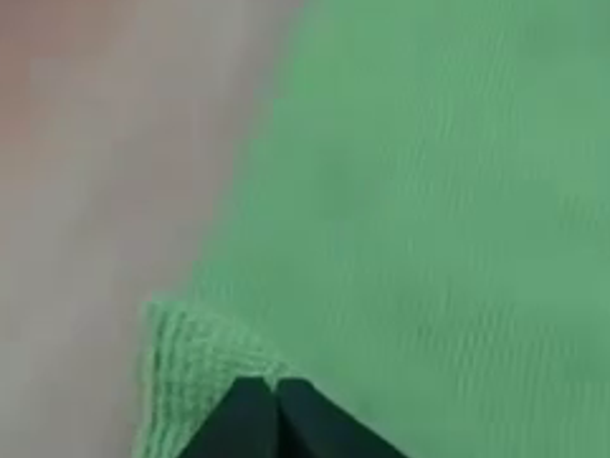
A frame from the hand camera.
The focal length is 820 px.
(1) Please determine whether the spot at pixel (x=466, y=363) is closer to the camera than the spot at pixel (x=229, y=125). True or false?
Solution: true
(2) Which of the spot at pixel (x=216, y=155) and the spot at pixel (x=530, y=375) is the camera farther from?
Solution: the spot at pixel (x=216, y=155)
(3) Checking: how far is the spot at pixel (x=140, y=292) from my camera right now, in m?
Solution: 0.191 m
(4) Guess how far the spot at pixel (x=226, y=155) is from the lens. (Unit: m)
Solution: 0.218 m
